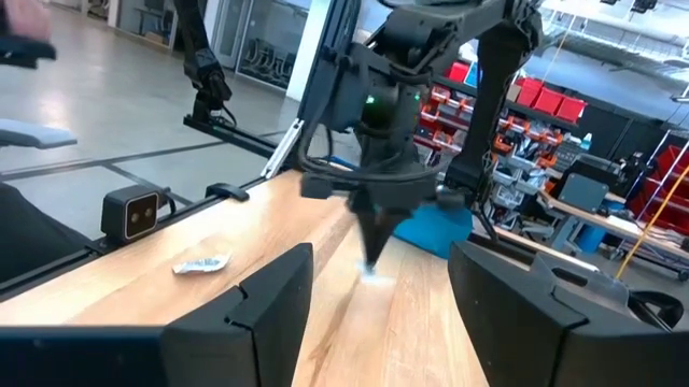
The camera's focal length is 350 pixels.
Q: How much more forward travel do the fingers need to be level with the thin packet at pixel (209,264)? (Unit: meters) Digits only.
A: 0.223
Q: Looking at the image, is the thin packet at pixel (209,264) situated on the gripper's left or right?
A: left
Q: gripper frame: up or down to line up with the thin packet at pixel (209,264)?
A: down
